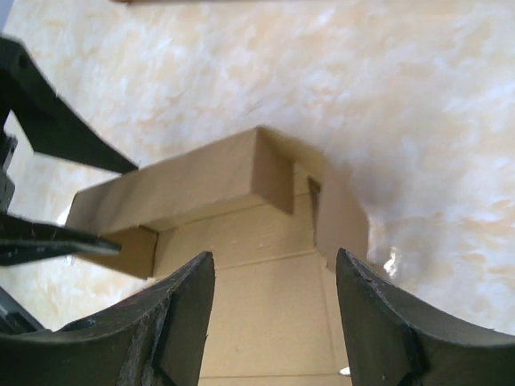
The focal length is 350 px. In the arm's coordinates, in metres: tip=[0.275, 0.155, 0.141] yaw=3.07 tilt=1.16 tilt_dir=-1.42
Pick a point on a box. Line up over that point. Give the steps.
Box: at (182, 204)
Where the gripper would land: (353, 273)
Gap right in the image ≈ -0.082 m
Gap up in the image ≈ 0.039 m
Image right, in the arm's axes = (cos(yaw), sin(yaw)) = (cos(3.07), sin(3.07)) = (-0.997, 0.072)
Image up, in the arm's axes = (-sin(yaw), cos(yaw)) = (-0.072, -0.997)
Move = gap right · image right + gap up · image up = -0.082 · (-0.997, 0.072) + 0.039 · (-0.072, -0.997) = (0.079, -0.045) m
New position = tip + move = (0.275, 0.155) + (0.079, -0.045) = (0.354, 0.110) m
Length of the move = √(0.079² + (-0.045)²) = 0.091 m
Lined up before moving (within 0.02 m)? 0.091 ≥ 0.02, so no
